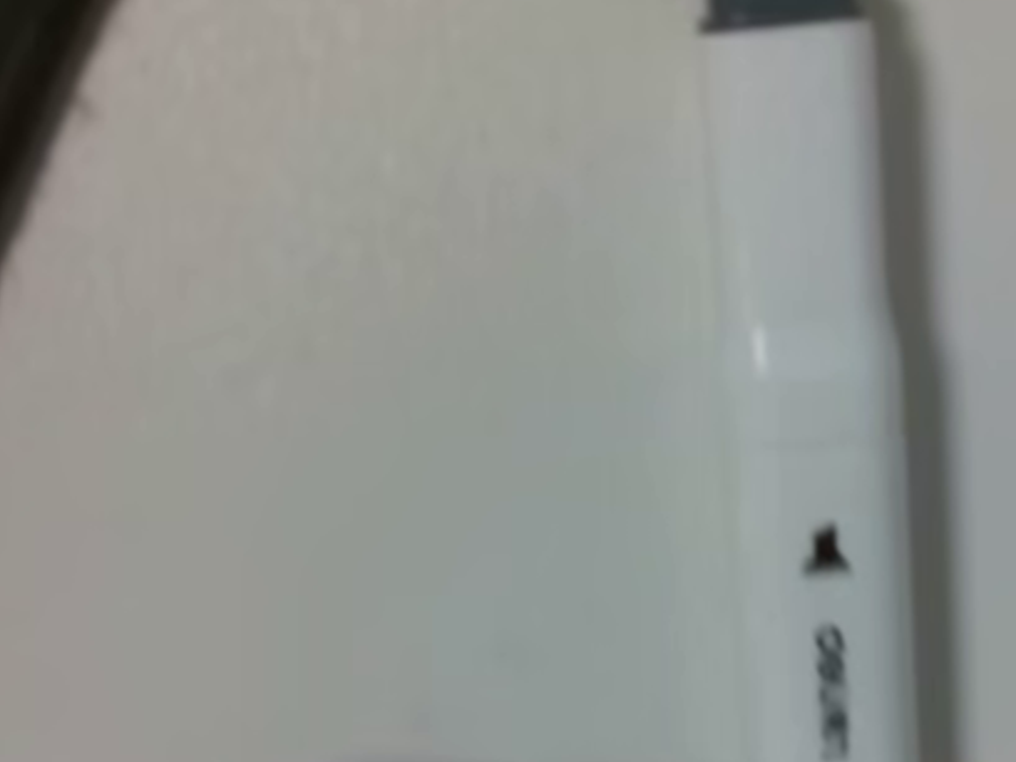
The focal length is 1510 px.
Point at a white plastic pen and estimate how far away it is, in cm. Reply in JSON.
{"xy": [788, 45], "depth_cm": 11.3}
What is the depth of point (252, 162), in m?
0.13
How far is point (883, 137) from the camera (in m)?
0.13
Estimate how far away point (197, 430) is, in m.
0.14
